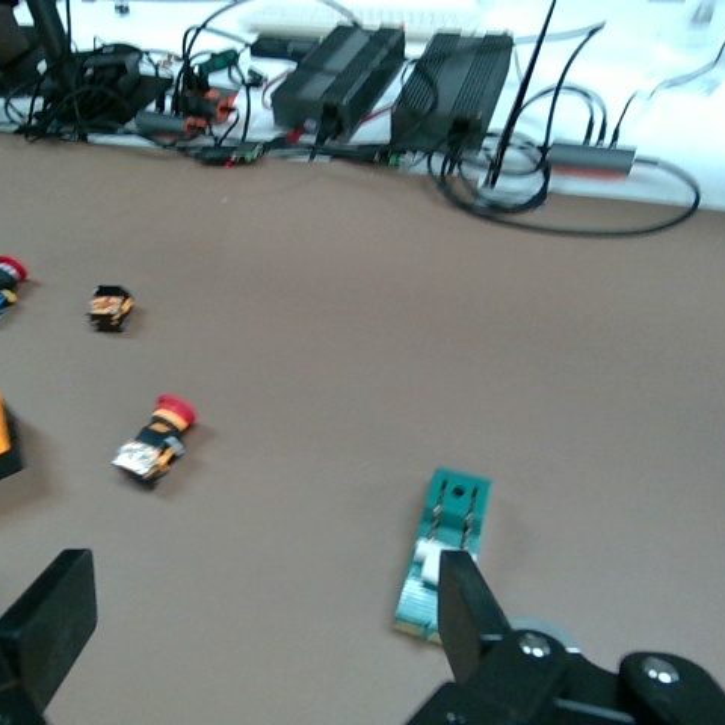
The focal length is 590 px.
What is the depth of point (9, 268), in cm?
67.1
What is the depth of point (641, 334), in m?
0.546
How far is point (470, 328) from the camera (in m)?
0.574
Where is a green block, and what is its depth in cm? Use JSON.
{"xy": [453, 514], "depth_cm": 40.5}
